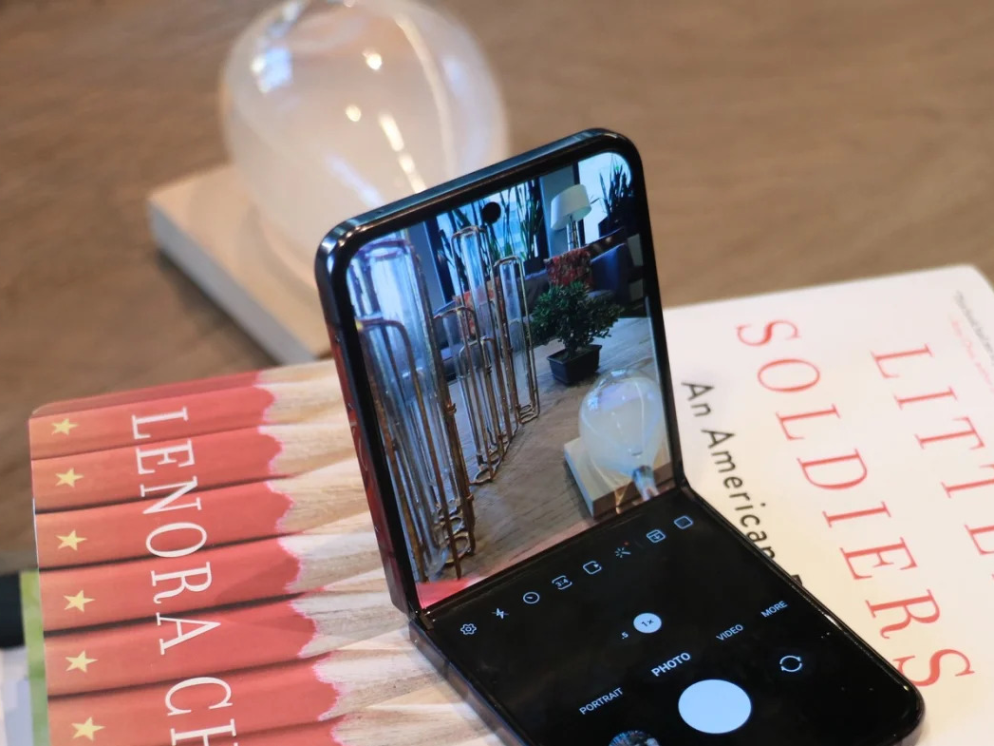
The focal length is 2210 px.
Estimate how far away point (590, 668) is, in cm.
47.7
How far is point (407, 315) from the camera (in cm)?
46.9
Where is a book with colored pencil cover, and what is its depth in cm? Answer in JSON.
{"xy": [370, 742], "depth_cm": 46.6}
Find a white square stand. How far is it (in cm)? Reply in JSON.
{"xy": [237, 263], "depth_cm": 68.7}
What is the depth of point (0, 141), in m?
0.765
